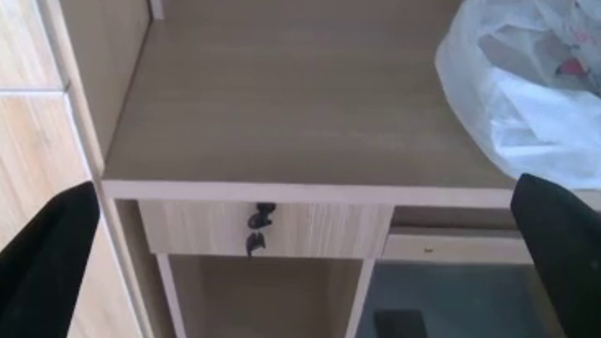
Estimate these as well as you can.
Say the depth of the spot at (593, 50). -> 0.655 m
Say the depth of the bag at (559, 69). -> 0.678 m
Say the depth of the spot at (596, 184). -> 0.519 m
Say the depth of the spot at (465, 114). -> 0.545 m
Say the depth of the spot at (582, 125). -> 0.485 m
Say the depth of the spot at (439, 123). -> 0.599 m
